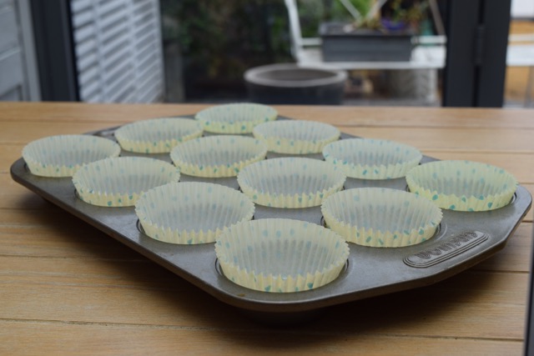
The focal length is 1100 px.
Query: What is the longest dimension of the fluted paper liner located at (x=280, y=255)?
[A] 10.6cm
[B] 5.4cm
[C] 7.5cm
Result: [C] 7.5cm
